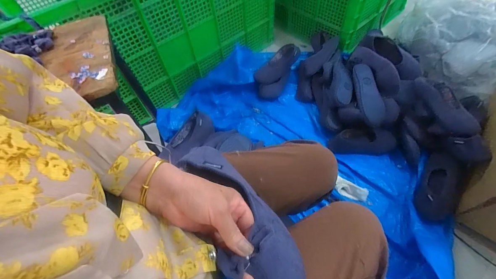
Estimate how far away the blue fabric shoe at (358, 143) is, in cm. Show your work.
Edge pixels: (327, 141), (397, 141)
Real size across the view ≈ 26.9 cm
Size in the image = 397 - 327 = 70 px
Focal length ≈ 240 px
Distance = focal length * real size / size in the image = 240 * 26.9 / 70 = 92.2 cm
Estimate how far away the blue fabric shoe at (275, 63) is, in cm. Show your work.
Edge pixels: (258, 83), (297, 46)
Real size across the view ≈ 24.7 cm
Size in the image = sqrt((297 - 258)^2 + (83 - 46)^2) = 54 px
Distance = focal length * real size / size in the image = 240 * 24.7 / 54 = 109.8 cm
